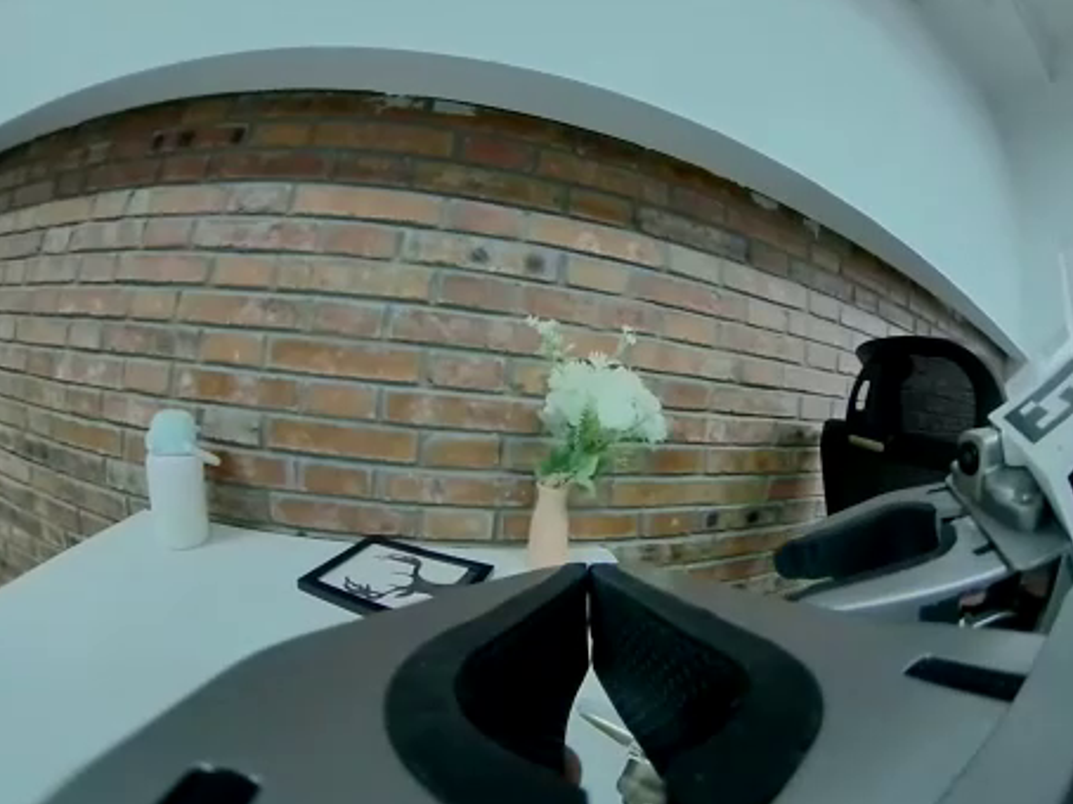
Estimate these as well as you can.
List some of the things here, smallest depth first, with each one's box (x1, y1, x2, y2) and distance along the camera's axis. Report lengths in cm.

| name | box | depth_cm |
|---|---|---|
| black picture frame | [298, 534, 494, 612] | 32.7 |
| vase with white flowers | [527, 317, 666, 568] | 37.1 |

